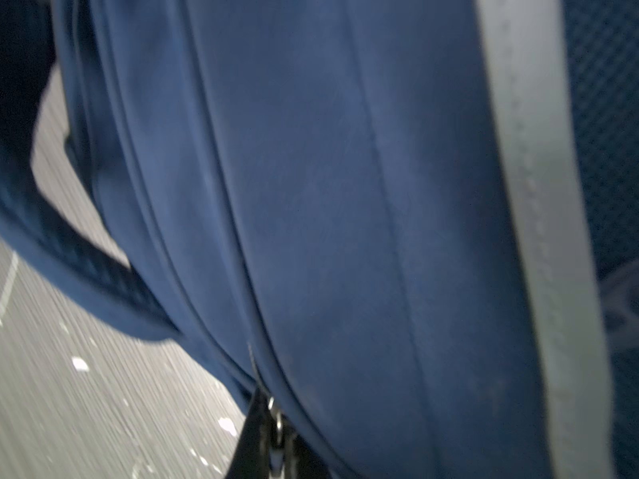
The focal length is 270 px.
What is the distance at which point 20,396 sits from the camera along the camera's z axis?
0.523 ft

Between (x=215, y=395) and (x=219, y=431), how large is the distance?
0.02 meters

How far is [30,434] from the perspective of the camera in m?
0.16

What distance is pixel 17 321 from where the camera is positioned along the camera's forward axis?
0.511 ft

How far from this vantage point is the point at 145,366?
15.5 cm

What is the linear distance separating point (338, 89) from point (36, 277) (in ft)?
0.73

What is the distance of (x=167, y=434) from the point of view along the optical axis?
157mm

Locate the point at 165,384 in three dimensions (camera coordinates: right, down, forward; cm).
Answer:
(-9.6, 8.5, 15.5)

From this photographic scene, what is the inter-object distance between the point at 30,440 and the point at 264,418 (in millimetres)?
230

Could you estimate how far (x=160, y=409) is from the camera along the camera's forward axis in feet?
0.51

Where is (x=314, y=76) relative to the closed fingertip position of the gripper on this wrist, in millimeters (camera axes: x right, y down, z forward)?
(14, -80, -42)

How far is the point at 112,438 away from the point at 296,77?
22.9cm

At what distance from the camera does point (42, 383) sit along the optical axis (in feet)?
0.52

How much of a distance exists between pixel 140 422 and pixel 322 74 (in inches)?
8.25

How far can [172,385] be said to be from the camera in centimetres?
15.5

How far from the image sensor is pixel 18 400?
0.16 m

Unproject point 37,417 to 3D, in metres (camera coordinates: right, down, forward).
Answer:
(-0.197, 0.117, 0.160)

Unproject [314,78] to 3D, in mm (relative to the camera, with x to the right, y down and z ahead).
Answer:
(-1, -29, 51)
